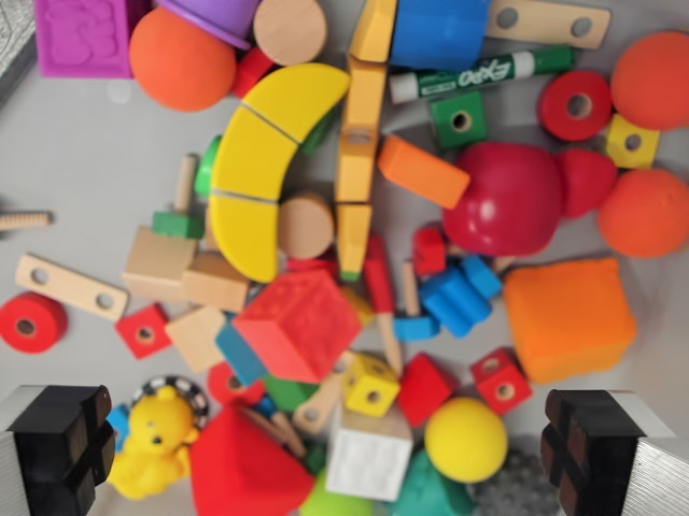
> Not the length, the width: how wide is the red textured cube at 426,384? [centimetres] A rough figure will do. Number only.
4
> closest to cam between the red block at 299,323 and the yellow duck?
red block
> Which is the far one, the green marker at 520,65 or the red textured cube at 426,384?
red textured cube
